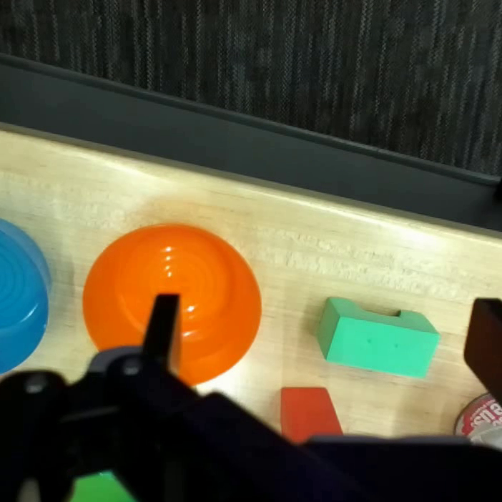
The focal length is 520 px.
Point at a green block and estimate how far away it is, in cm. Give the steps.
Position in the image: (376, 342)
Edge pixels: (318, 327), (435, 348)
Size in pixels = sqrt((435 - 318)**2 + (348 - 327)**2) = 119 px
Actual size ~ 8.3 cm
Depth = focal length * actual size / size in pixels = 520 * 8.3 / 119 = 36.3 cm
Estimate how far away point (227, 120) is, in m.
1.39
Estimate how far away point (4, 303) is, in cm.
40.0
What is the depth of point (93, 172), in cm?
37.4
